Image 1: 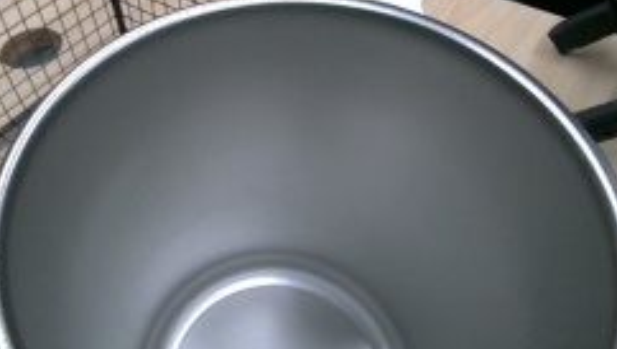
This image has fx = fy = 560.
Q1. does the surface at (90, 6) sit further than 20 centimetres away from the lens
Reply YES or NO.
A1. YES

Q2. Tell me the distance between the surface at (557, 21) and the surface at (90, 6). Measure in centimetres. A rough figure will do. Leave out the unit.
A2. 38

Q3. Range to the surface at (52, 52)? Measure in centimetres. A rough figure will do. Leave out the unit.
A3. 42

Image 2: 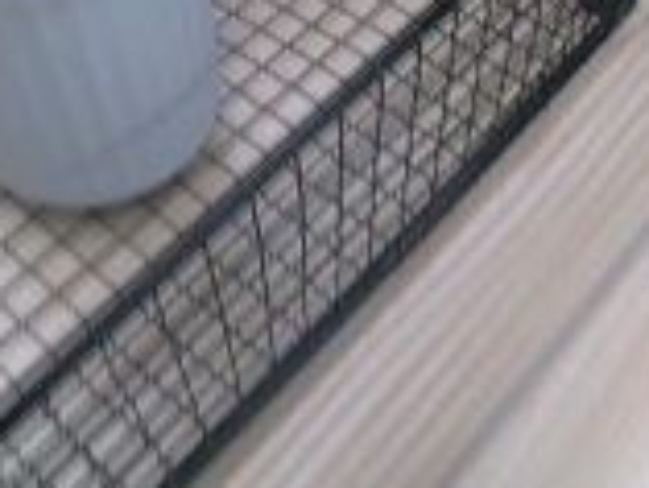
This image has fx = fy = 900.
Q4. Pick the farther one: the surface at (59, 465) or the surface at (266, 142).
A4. surface at (266, 142)

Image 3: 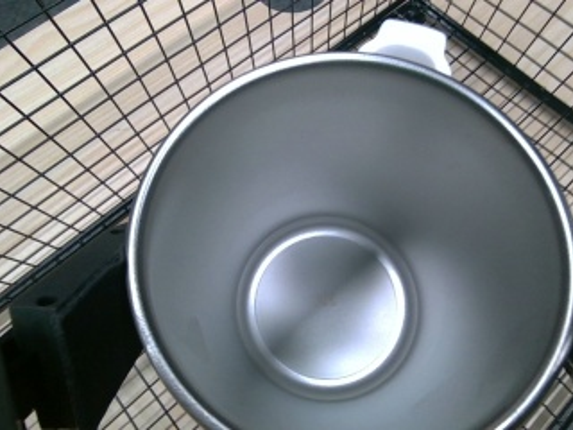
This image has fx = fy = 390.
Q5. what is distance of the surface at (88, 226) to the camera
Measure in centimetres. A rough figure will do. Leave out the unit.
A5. 20

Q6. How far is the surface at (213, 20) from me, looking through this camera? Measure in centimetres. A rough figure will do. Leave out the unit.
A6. 24

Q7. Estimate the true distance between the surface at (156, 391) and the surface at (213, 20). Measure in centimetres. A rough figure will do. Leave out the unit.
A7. 21

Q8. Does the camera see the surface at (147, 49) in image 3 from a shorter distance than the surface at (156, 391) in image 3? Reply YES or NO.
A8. NO

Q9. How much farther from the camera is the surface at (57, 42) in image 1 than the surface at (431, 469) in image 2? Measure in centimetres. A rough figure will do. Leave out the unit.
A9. 18

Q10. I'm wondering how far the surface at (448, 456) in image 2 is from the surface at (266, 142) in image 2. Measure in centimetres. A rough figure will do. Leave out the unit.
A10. 11

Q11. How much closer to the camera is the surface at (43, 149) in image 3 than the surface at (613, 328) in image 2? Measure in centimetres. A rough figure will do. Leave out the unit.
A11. 5

